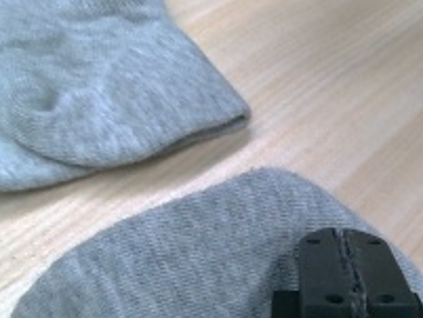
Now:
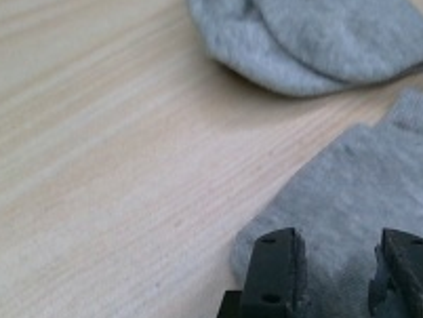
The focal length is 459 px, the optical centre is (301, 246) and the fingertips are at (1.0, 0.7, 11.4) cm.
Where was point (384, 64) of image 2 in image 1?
[136, 140]
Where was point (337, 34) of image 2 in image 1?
[85, 99]
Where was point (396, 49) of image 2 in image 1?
[154, 119]
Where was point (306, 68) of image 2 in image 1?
[26, 151]
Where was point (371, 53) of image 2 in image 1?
[123, 125]
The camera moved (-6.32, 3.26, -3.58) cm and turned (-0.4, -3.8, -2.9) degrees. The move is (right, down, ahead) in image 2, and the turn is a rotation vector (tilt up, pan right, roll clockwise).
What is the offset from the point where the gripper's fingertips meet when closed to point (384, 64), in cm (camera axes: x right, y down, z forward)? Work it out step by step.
In image 1: (136, 140)
Lens distortion: small
With the camera's turn undone = (136, 140) rotated by (0.4, 3.8, 2.9) degrees = (175, 132)
Disparity in x = 175 - 384 = -209 px
Pixels from centre = 175 - 301 = -126 px
Depth = (focal length * move right - pixels from centre * move ahead) / disparity = (459 * (-6.32) - (-126) * (-3.58)) / (-209) = (-2900.88 - 451.08) / (-209) = -3351.96 / (-209) = 16.0 cm
Right of the camera = (x - centre x) * depth / focal length = (384 - 301) * 16.0 / 459 = 2.9 cm
Down from the camera = (y - centre y) * depth / focal length = (64 - 246) * 16.0 / 459 = -6.3 cm
From the fingertips = (right, down, depth) - fingertips = (2.9, -6.3, 16.0) - (1.0, 0.7, 11.4) = (1.9, -7.0, 4.6) cm
Is that point where the fingertips would close? no
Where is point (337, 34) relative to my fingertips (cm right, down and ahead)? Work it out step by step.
In image 1: (85, 99)
Lens distortion: small
With the camera's turn undone = (85, 99) rotated by (0.4, 3.8, 2.9) degrees = (128, 90)
Disparity in x = 128 - 337 = -209 px
Pixels from centre = 128 - 301 = -173 px
Depth = (focal length * move right - pixels from centre * move ahead) / disparity = (459 * (-6.32) - (-173) * (-3.58)) / (-209) = (-2900.88 - 619.34) / (-209) = -3520.22 / (-209) = 16.8 cm
Right of the camera = (x - centre x) * depth / focal length = (337 - 301) * 16.8 / 459 = 1.3 cm
Down from the camera = (y - centre y) * depth / focal length = (34 - 246) * 16.8 / 459 = -7.8 cm
From the fingertips = (right, down, depth) - fingertips = (1.3, -7.8, 16.8) - (1.0, 0.7, 11.4) = (0.3, -8.5, 5.4) cm
Is that point where the fingertips would close? no
